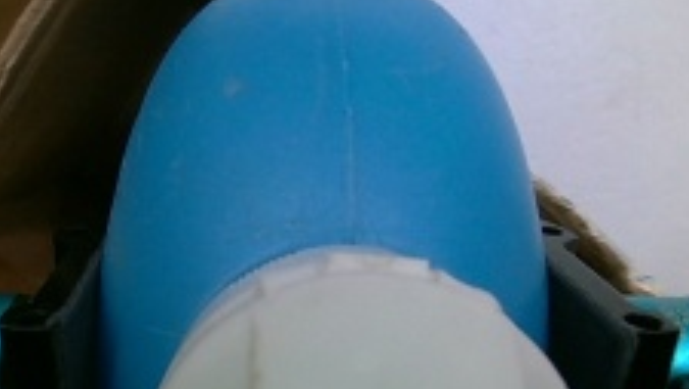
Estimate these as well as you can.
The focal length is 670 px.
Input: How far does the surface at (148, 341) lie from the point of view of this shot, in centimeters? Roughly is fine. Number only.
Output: 8
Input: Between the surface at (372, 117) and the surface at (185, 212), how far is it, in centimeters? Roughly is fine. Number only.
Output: 3
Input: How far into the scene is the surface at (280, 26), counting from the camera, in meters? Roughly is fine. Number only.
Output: 0.09
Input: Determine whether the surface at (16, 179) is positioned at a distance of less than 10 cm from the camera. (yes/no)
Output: no
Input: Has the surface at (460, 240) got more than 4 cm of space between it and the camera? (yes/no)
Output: yes
